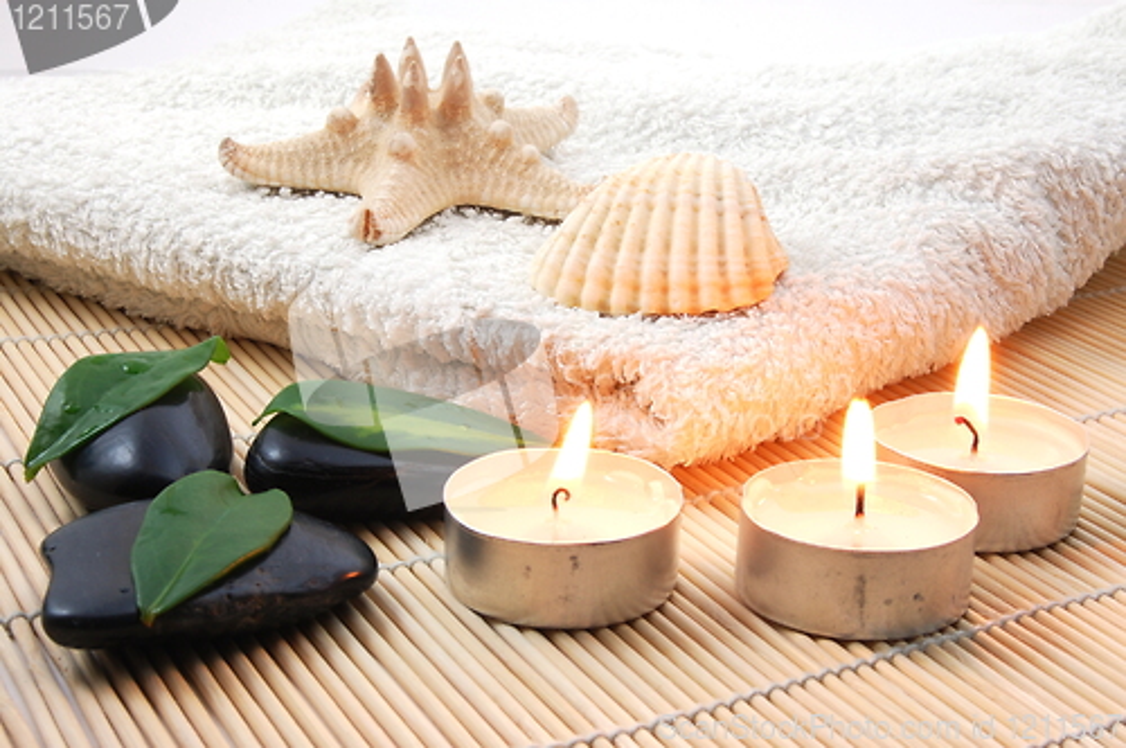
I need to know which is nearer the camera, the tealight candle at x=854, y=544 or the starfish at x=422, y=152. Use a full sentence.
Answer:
In the depth comparison of the tealight candle at x=854, y=544 and the starfish at x=422, y=152, the closer one is the tealight candle.
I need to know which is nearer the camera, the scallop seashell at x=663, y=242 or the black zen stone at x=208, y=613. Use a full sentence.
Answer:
In the depth comparison of the scallop seashell at x=663, y=242 and the black zen stone at x=208, y=613, the closer one is the black zen stone.
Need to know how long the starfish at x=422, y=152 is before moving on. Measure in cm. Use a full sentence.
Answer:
The estimated length of the starfish at x=422, y=152 is 7.7 cm.
